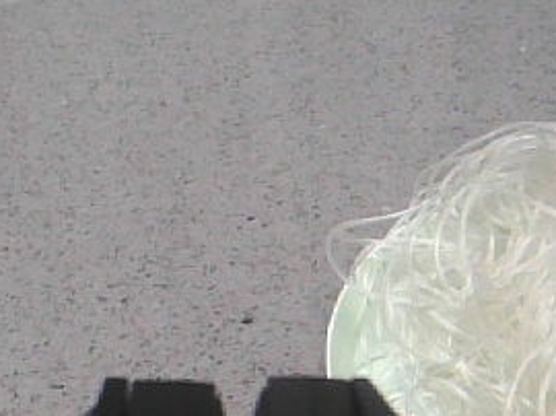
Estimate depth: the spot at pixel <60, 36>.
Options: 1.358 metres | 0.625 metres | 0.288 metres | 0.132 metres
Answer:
0.625 metres
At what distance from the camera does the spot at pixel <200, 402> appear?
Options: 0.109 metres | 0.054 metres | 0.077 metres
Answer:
0.109 metres
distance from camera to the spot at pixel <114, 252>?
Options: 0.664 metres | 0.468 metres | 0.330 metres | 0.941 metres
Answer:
0.468 metres
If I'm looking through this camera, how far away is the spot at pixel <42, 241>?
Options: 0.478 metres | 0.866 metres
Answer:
0.478 metres
